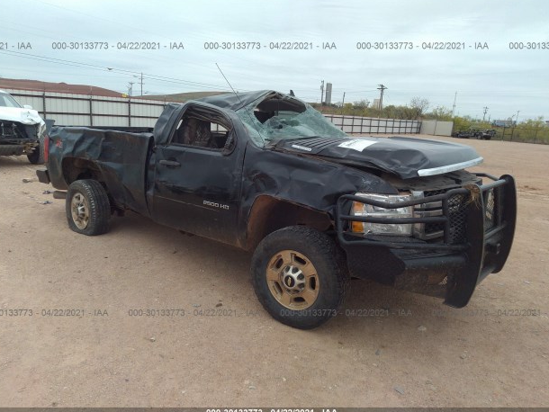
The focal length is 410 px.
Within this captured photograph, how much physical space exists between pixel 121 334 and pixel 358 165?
2.23 meters

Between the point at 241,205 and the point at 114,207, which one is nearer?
the point at 241,205

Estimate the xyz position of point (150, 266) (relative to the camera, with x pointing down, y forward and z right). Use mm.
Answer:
(668, 4559, -1362)

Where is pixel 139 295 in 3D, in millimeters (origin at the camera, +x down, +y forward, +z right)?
(835, 3869, -1265)

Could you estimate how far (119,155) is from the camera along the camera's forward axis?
4.84 meters

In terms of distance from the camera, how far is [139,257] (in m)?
4.79

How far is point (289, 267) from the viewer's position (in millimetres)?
3324

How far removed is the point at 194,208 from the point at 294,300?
4.50ft

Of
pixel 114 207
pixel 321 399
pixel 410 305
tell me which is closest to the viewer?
pixel 321 399

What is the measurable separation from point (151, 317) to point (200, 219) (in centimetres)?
102

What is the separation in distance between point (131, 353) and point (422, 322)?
94.6 inches

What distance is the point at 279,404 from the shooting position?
255cm

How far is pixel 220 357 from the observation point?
117 inches

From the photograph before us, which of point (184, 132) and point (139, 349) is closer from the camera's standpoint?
point (139, 349)

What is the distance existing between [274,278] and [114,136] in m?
2.76

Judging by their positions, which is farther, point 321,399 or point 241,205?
point 241,205

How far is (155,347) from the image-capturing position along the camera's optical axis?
10.1 ft

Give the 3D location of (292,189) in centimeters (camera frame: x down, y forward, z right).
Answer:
(-13, 326, 14)

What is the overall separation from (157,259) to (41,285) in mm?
1198

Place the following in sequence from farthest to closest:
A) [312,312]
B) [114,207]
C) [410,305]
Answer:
[114,207], [410,305], [312,312]

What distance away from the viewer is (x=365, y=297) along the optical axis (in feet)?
13.1

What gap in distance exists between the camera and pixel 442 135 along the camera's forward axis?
188 ft

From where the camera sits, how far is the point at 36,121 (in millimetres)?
11149
